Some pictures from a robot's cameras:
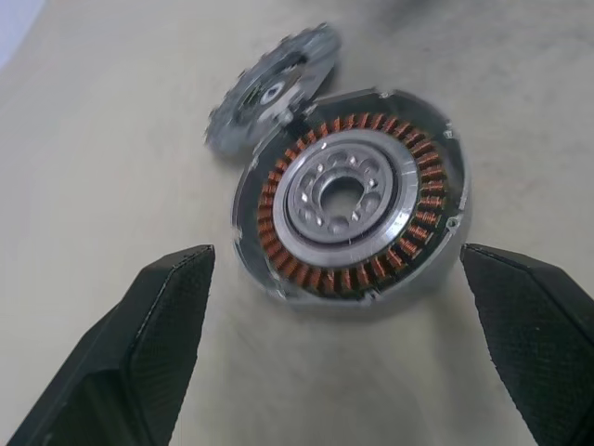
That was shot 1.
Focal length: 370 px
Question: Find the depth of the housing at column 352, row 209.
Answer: 15.7 cm

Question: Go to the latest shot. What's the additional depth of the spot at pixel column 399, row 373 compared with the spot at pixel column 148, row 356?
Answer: 6.4 cm

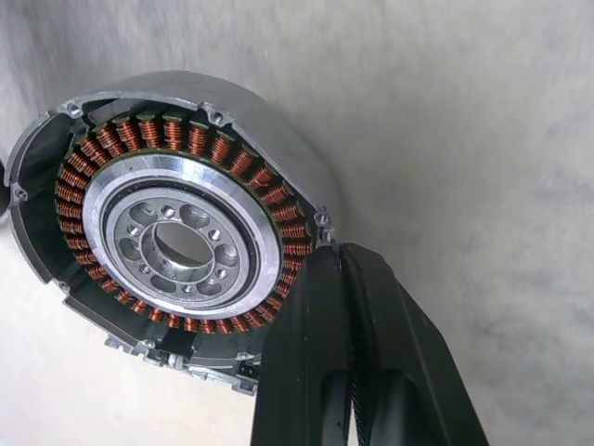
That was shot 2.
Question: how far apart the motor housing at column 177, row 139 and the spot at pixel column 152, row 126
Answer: 0.7 cm

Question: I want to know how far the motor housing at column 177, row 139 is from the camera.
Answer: 9.1 cm

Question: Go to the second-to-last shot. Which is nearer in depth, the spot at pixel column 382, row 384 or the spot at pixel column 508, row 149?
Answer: the spot at pixel column 382, row 384

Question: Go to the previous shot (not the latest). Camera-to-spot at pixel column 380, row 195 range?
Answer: 14.4 cm

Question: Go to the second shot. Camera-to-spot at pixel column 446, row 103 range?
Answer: 10.9 cm

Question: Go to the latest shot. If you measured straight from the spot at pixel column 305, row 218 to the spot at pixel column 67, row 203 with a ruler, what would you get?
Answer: 7.4 cm

